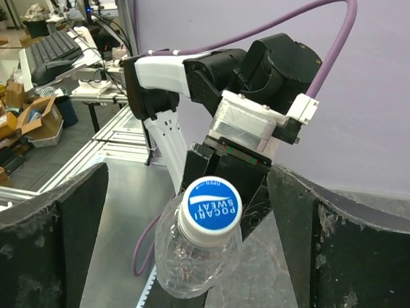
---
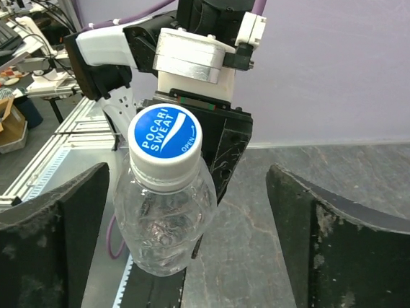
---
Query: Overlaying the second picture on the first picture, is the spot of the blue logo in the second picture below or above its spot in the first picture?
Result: Above.
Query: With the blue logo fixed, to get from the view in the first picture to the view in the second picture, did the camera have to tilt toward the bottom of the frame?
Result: Yes.
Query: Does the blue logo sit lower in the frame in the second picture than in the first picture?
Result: No.
